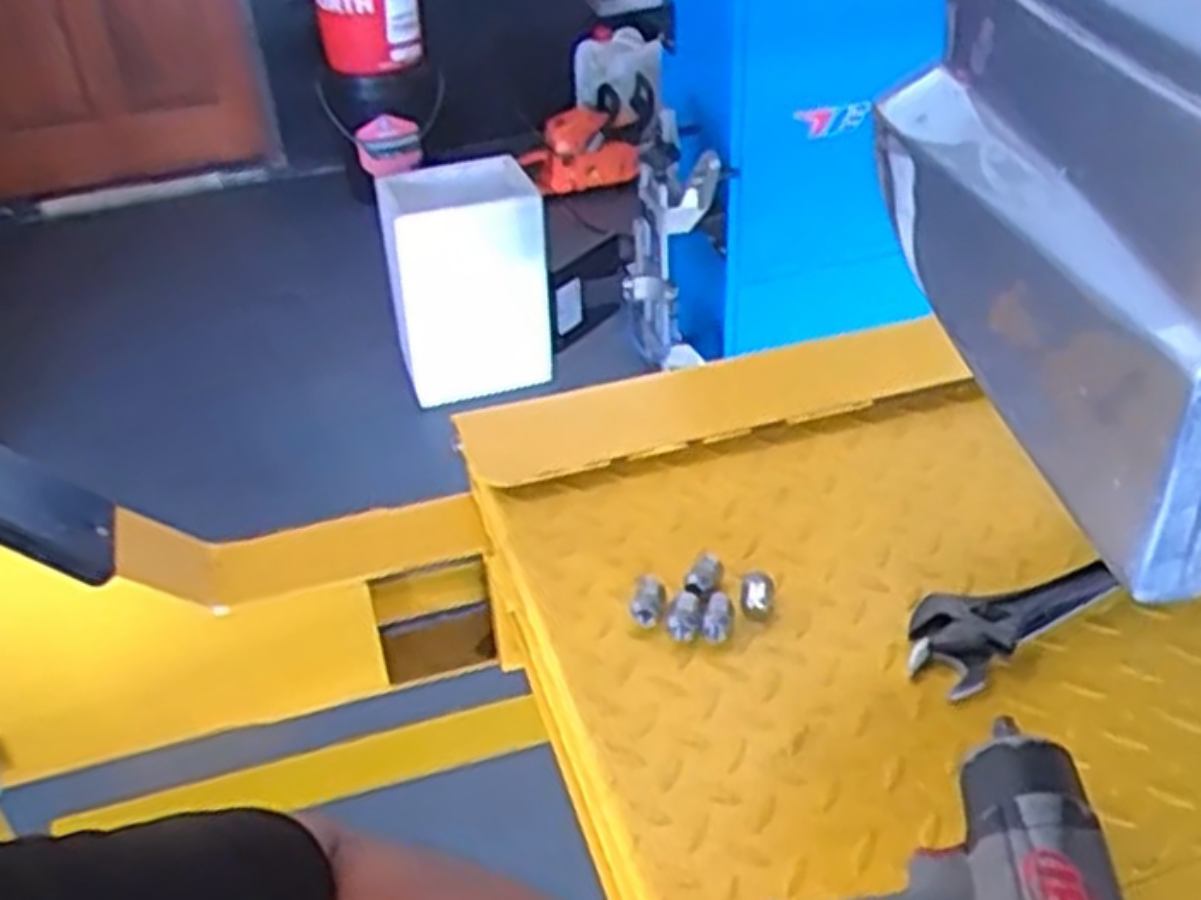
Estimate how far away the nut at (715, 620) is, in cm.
80.2
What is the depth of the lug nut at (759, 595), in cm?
82.1
